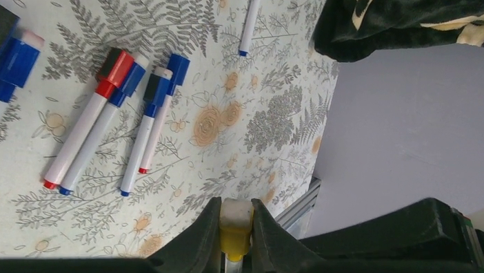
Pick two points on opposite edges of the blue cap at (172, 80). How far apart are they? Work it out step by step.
True size ≈ 3.3 cm
Opposite edges: (168, 94), (181, 55)
Size in pixels = sqrt((181 - 168)^2 + (94 - 55)^2) = 41 px
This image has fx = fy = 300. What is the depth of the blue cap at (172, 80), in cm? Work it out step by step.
Depth = focal length * true size / size in pixels = 300 * 3.3 / 41 = 24.1 cm
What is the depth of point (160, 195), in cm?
29.9
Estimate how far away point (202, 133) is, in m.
0.32
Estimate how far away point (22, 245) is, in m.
0.20
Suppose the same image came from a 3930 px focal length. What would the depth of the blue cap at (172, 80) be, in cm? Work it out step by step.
Depth = focal length * true size / size in pixels = 3930 * 3.3 / 41 = 316.3 cm
